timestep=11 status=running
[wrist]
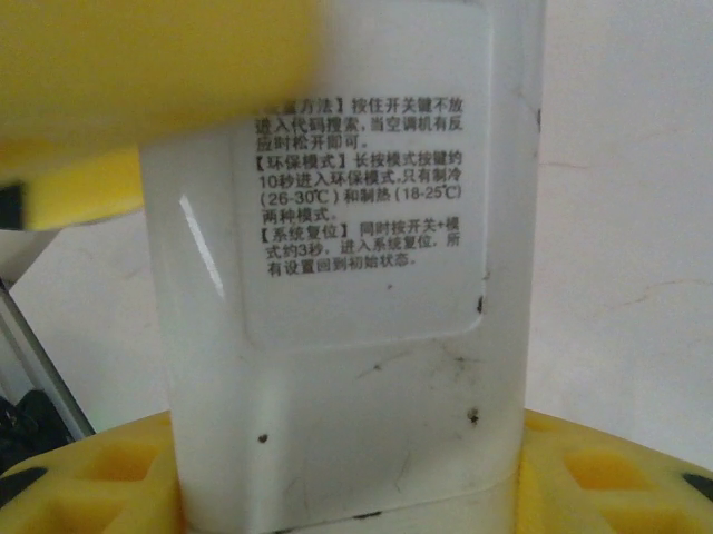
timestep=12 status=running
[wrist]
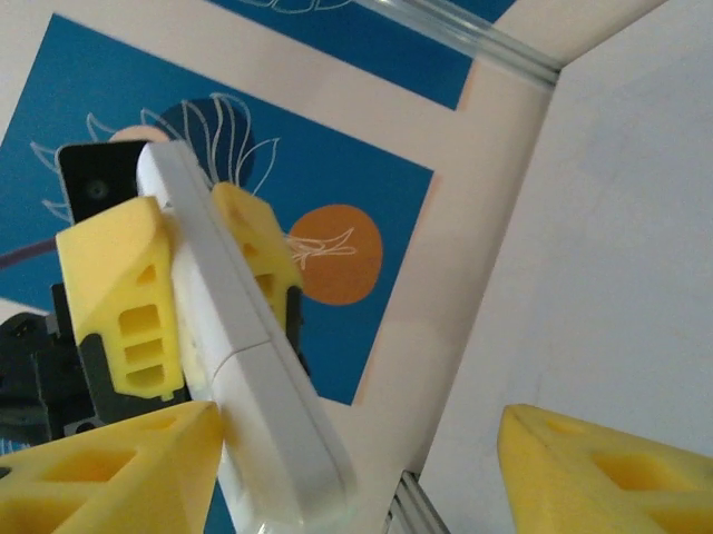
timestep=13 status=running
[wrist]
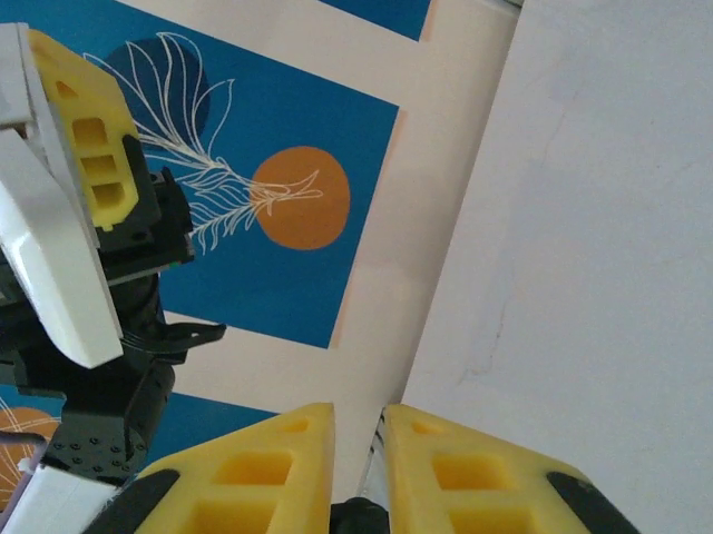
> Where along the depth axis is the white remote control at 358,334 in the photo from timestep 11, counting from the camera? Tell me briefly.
The depth is 2.3 inches.
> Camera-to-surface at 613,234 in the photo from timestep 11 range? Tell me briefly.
Approximately 12.0 inches.
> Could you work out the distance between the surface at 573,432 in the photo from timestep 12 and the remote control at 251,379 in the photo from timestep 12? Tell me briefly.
Somewhere around 2.4 inches.
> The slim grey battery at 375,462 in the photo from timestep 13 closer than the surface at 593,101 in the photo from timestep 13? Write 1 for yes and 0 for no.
0
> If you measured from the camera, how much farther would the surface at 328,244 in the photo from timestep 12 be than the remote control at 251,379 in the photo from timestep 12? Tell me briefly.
Around 24.4 inches deeper.
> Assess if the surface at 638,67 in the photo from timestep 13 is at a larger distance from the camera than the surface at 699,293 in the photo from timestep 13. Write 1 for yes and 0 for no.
1
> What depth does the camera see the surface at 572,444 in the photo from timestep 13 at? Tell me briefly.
Close to 14.1 inches.
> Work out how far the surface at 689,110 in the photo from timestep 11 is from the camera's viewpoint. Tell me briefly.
12.6 inches, roughly.
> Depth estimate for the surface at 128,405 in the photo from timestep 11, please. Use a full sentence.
The camera is 15.5 inches from the surface at 128,405 in the photo from timestep 11.
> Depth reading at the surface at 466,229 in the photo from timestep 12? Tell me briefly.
Estimated at 29.5 inches.
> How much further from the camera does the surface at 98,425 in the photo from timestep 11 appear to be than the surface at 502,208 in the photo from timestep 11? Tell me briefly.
My estimate is 13.3 inches.
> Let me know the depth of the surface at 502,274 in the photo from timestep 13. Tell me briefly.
About 20.6 inches from the camera.
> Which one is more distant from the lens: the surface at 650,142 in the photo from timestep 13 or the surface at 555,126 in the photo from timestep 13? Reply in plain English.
The surface at 555,126 in the photo from timestep 13, by depth.
